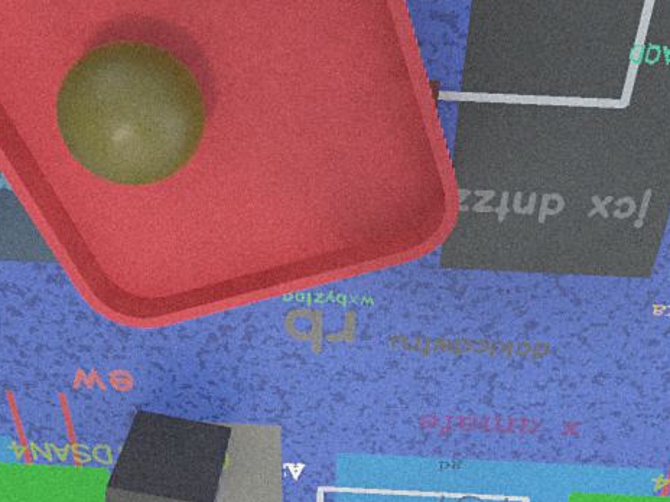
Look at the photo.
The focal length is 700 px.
What's the depth of pixel (x=202, y=55) in this frame?
(a) 31.1 centimeters
(b) 20.6 centimeters
(c) 47.0 centimeters
(d) 70.8 centimeters
-> b
What's the depth of the block @ (x=165, y=489) in this frame?
(a) 13.9 centimeters
(b) 25.8 centimeters
-> b
What's the depth of the ball @ (x=130, y=113) in this frame?
(a) 17.7 centimeters
(b) 34.5 centimeters
-> a
What's the depth of the tray @ (x=262, y=59) in this frame?
(a) 20.6 centimeters
(b) 3.8 centimeters
(c) 6.6 centimeters
(d) 11.7 centimeters
-> a
